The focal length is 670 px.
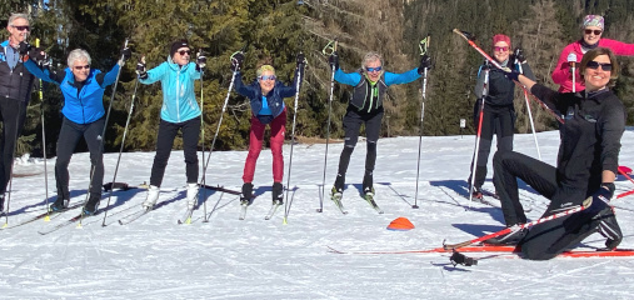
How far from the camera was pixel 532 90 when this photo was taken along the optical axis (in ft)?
18.9

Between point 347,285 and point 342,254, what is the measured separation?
0.95 m

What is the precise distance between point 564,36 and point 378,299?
168 ft

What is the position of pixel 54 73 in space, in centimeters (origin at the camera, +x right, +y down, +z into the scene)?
(-261, -76, 660)

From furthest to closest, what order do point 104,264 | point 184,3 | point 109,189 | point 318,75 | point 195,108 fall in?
point 318,75, point 184,3, point 109,189, point 195,108, point 104,264

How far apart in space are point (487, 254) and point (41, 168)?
9.87m

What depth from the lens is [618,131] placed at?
477 cm

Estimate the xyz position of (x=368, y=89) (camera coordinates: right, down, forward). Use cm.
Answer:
(56, -66, 735)

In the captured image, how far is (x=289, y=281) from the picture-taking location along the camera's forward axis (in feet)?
14.6

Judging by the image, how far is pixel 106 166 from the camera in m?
12.2

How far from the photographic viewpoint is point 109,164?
12634 mm

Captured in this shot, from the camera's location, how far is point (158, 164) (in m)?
7.04

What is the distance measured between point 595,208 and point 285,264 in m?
2.18

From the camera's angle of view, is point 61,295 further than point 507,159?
No

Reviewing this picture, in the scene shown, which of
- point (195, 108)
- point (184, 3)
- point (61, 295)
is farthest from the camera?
point (184, 3)

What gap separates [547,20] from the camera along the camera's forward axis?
1788 inches

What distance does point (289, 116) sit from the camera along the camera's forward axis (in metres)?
21.3

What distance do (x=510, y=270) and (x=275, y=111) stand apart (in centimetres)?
336

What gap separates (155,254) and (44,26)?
999 cm

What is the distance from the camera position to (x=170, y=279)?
4.50m

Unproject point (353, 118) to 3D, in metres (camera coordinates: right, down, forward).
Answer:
(0.40, -0.36, 7.55)

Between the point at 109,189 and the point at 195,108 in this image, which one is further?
the point at 109,189

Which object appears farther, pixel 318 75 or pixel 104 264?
pixel 318 75
